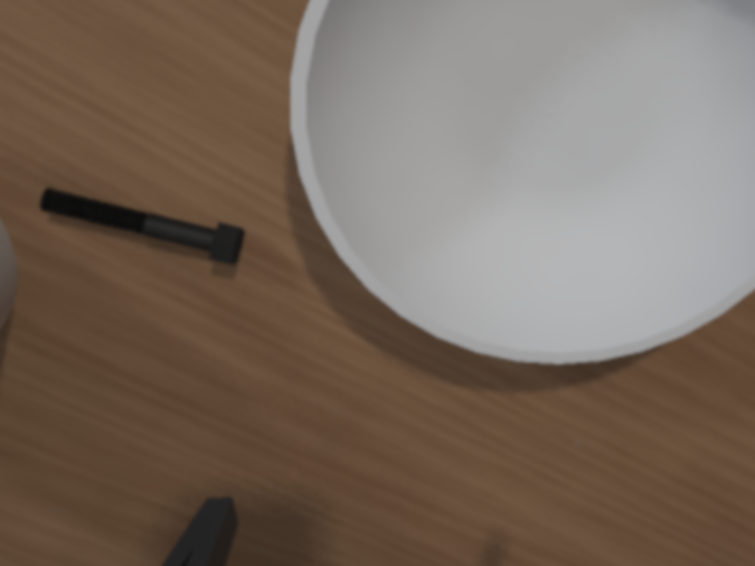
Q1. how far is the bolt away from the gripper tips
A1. 13.0 cm

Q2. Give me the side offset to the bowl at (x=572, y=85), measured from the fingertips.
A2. right: 1.8 cm

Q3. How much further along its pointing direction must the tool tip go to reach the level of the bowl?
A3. 10.9 cm

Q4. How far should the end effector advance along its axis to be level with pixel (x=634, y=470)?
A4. 10.8 cm

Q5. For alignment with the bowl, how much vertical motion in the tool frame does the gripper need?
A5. up: 1.7 cm

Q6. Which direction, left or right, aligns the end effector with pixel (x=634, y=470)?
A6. right

